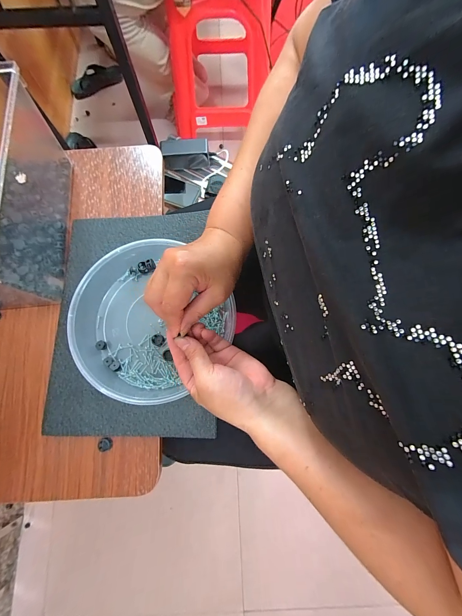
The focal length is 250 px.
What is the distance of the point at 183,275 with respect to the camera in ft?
0.764

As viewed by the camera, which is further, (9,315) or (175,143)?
(175,143)

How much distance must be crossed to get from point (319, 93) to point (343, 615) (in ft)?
3.858

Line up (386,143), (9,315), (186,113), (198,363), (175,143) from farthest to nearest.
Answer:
(186,113) → (175,143) → (9,315) → (198,363) → (386,143)

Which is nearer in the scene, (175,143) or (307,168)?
(307,168)

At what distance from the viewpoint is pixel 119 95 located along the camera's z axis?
4.190ft

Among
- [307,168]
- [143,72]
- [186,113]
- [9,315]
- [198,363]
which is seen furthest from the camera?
[186,113]

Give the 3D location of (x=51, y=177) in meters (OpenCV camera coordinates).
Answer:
(-0.322, -0.232, 0.460)

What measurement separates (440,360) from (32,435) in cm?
50.9

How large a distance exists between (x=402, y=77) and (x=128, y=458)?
0.459 m

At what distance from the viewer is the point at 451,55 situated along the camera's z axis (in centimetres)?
11.4

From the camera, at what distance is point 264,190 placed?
0.638ft

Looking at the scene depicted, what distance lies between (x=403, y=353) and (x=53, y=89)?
182.5 cm

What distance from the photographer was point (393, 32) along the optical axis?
126mm

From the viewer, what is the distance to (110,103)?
1.281m

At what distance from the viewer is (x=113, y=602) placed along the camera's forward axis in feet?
2.437

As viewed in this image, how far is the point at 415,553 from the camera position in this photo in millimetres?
181

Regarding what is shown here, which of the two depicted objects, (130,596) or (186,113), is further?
(186,113)

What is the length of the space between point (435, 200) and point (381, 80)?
67mm

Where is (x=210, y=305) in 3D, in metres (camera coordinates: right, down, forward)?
(-0.021, -0.002, 0.261)

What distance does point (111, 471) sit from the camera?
0.353 m

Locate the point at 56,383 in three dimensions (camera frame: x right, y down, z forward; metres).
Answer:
(-0.267, 0.116, 0.381)

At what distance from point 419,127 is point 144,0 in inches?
42.19
